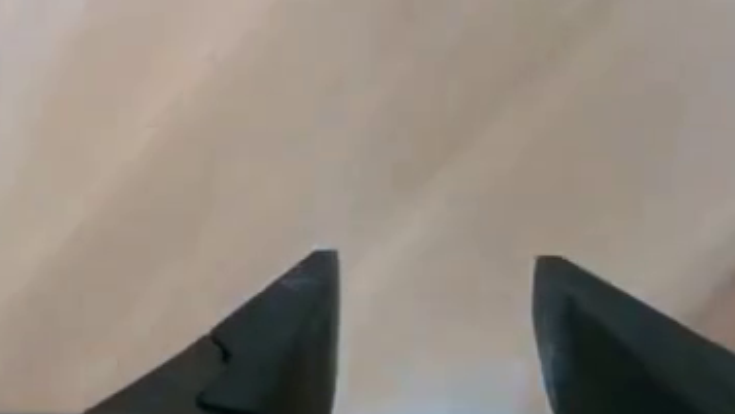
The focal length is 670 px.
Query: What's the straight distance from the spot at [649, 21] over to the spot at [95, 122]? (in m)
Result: Roughly 0.173 m.
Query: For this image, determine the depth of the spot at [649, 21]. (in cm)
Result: About 17.3 cm from the camera.
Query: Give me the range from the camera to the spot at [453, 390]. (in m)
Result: Looks like 0.204 m.
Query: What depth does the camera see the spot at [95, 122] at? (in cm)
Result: Somewhere near 22.1 cm.
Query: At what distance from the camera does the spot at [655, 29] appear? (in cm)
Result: 17.3 cm.
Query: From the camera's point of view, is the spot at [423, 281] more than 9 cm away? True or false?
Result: true
